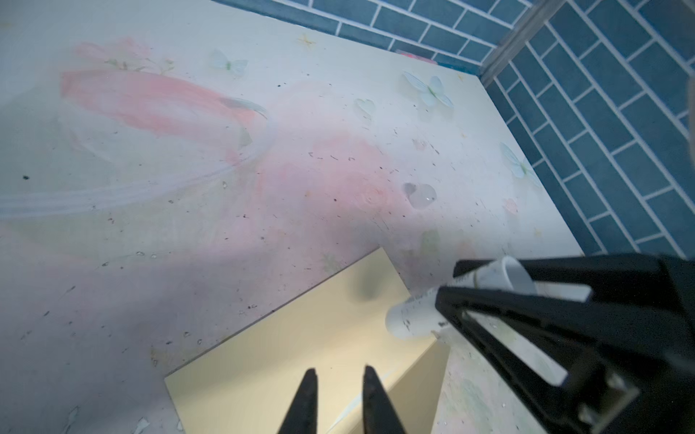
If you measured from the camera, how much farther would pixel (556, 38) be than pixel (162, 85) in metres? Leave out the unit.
0.259
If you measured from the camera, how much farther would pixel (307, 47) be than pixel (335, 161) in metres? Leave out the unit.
0.072
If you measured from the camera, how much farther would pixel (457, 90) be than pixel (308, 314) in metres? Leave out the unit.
0.309
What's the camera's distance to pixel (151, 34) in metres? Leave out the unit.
0.280
